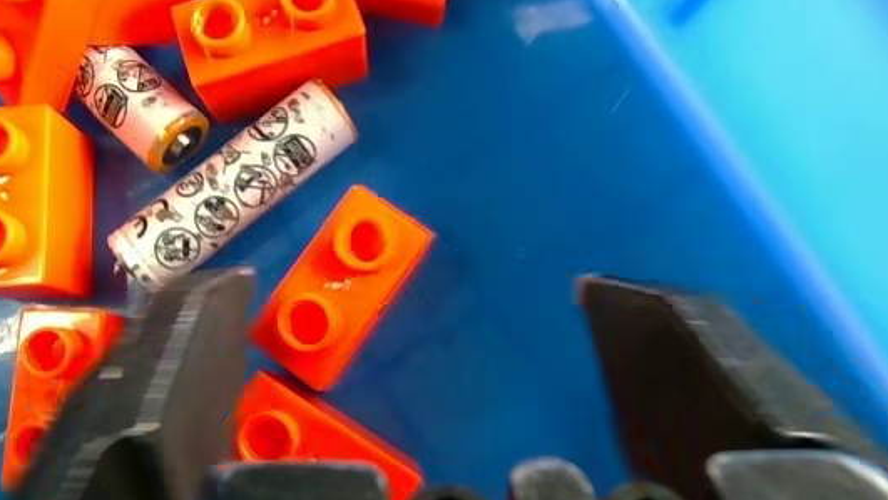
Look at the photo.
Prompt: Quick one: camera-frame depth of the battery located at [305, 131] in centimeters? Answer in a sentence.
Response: Measured from the camera, the battery located at [305, 131] is 12.0 centimeters away.

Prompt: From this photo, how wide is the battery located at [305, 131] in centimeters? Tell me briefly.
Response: Edge to edge, the battery located at [305, 131] spans 1.4 centimeters.

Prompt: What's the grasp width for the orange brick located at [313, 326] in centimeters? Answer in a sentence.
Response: Side to side, the width of the orange brick located at [313, 326] is about 1.7 centimeters.

